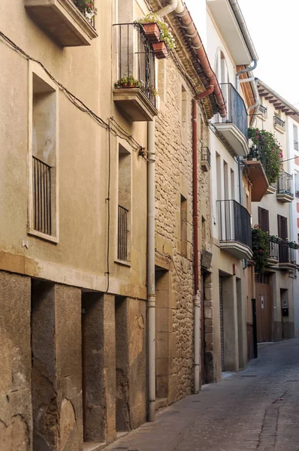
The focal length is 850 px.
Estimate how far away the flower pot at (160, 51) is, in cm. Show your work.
Endpoints: (158, 41), (163, 58)
Real size ≈ 27.6 cm
Size in the image = √((163 − 158)² + (58 − 41)²) = 18 px
Depth = focal length × real size / size in the image = 850 × 27.6 / 18 = 1303.3 cm
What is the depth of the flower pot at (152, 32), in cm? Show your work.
Endpoints: (152, 22), (152, 42)
Real size ≈ 29.8 cm
Size in the image = 42 − 22 = 20 px
Depth = focal length × real size / size in the image = 850 × 29.8 / 20 = 1266.5 cm
